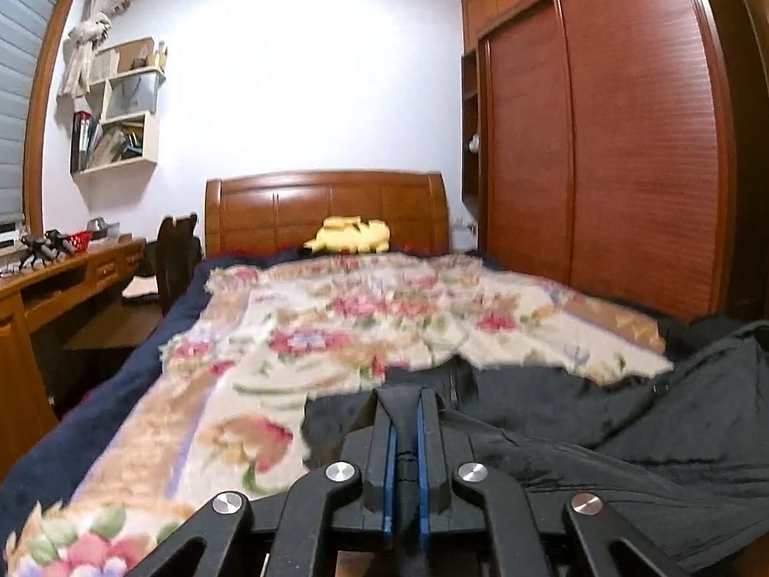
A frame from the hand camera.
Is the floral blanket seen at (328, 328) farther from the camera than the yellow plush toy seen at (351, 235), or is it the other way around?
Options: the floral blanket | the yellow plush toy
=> the yellow plush toy
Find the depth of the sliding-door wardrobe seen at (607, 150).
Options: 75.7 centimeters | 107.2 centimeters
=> 107.2 centimeters
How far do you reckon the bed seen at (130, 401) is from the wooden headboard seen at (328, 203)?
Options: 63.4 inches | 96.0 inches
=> 63.4 inches
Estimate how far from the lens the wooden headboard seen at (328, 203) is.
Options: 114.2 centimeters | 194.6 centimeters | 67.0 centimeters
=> 194.6 centimeters
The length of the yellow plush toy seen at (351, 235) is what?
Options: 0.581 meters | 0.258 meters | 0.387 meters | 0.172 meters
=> 0.387 meters
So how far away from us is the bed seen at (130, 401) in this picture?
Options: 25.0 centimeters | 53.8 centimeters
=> 53.8 centimeters
